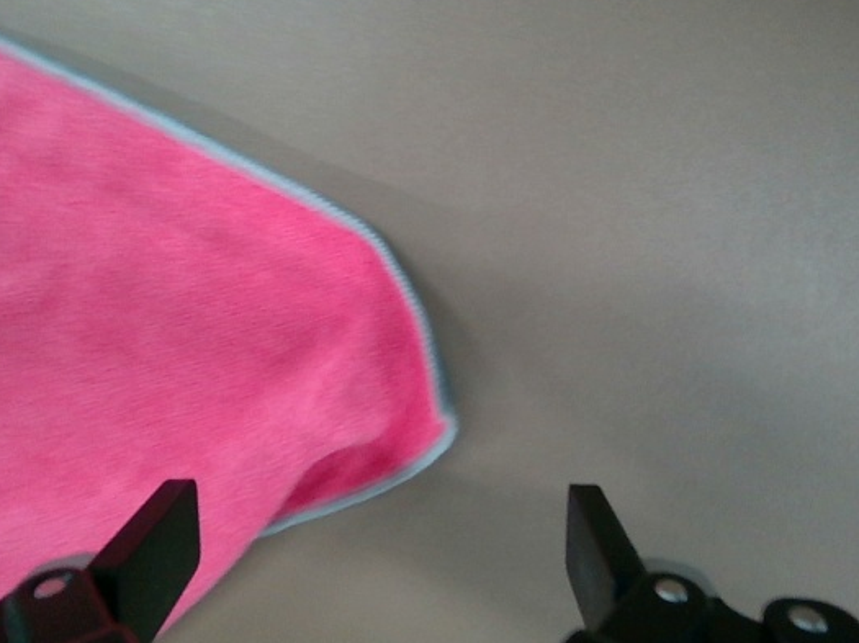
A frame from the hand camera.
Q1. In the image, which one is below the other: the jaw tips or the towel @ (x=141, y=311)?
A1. The jaw tips

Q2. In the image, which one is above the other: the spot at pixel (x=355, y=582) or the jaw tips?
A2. The jaw tips

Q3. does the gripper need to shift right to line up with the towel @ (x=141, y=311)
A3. No

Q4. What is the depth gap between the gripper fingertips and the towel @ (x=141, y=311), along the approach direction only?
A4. 2.5 in

